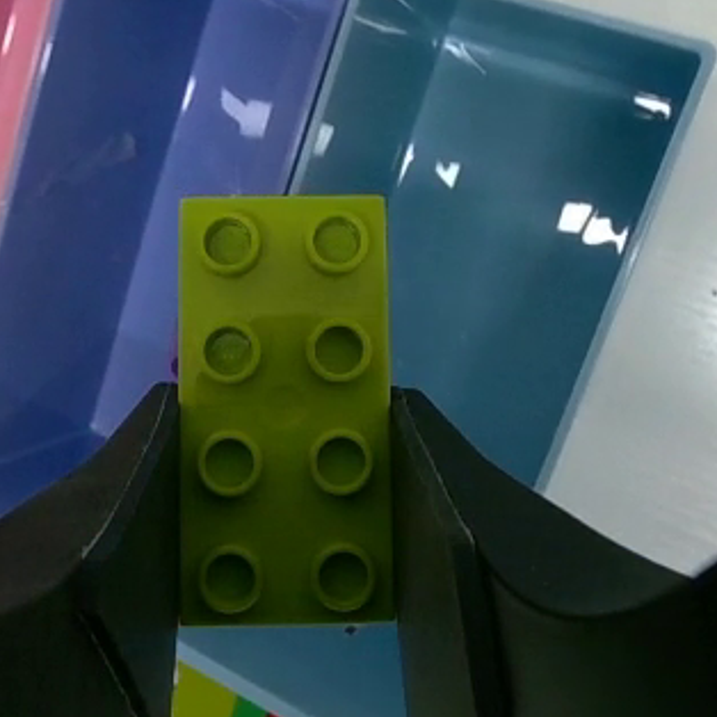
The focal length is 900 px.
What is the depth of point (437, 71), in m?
0.25
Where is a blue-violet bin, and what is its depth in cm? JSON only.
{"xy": [154, 151], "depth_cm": 28.0}
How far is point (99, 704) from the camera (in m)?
0.08
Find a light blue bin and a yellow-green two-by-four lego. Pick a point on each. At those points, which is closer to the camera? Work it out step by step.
Light blue bin: at (517, 220), depth ≈ 24.8 cm
Yellow-green two-by-four lego: at (288, 403), depth ≈ 13.1 cm
Compare the depths: 13.1 < 24.8
Closer: yellow-green two-by-four lego
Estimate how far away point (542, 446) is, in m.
0.25
